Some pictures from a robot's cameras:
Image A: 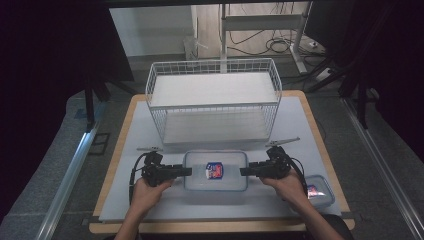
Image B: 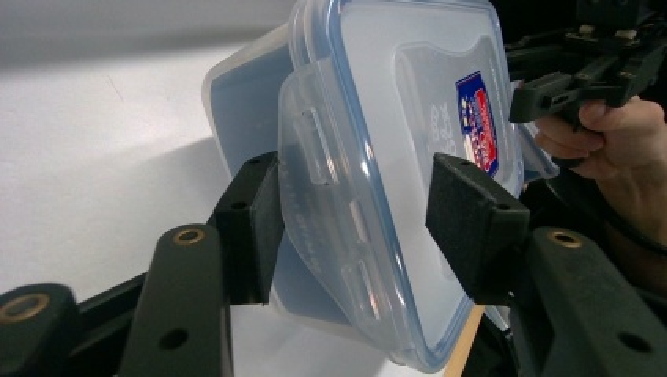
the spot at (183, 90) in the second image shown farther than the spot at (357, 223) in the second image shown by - 6.3 centimetres
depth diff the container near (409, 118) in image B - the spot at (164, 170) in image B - 2.4 centimetres
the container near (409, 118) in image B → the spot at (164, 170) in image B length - 11.2 centimetres
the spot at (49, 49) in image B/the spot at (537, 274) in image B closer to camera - The spot at (537, 274) in image B
